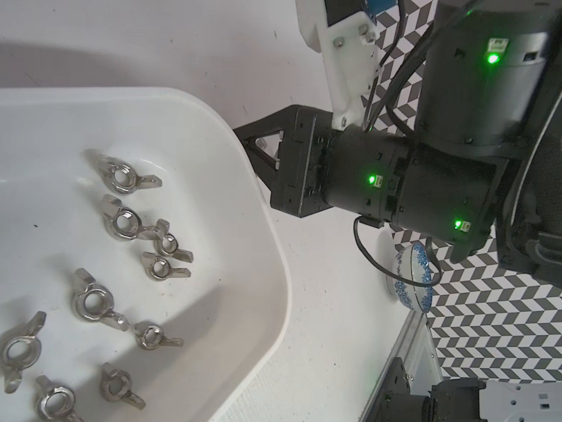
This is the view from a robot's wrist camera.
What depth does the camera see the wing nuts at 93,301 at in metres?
Around 0.179 m.
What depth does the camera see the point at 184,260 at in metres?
Around 0.231 m.
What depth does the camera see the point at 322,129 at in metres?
Around 0.222 m.
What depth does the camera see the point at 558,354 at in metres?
Around 0.536 m.
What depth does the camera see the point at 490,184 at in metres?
Around 0.179 m.
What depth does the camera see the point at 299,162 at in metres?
Around 0.214 m.
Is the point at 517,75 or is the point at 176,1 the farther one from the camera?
The point at 176,1.
